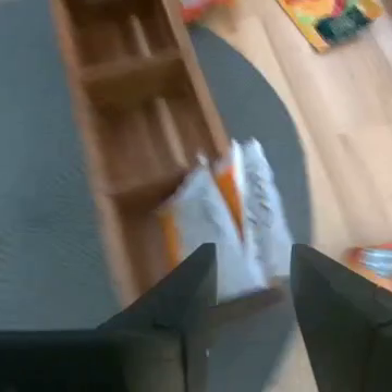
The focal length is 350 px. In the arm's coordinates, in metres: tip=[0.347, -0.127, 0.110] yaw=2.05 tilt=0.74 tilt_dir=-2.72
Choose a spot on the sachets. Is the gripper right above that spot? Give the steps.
Sachets: pixel (249, 284)
Spot straight below the gripper: (241, 281)
Offset right in the picture ≈ 0.004 m
Offset up in the picture ≈ -0.001 m
Picture right, in the arm's axes = (cos(yaw), sin(yaw)) = (cos(2.05), sin(2.05)) = (-0.461, 0.887)
Picture up, in the arm's axes = (-sin(yaw), cos(yaw)) = (-0.887, -0.461)
Move = offset right · picture right + offset up · picture up = 0.004 · (-0.461, 0.887) + (-0.001) · (-0.887, -0.461) = (-0.001, 0.004) m
New position = tip + move = (0.347, -0.127) + (-0.001, 0.004) = (0.346, -0.123) m
Distance to move = √((-0.001)² + 0.004²) = 0.004 m
Lined up (within 0.02 m)? 0.004 < 0.02, so yes
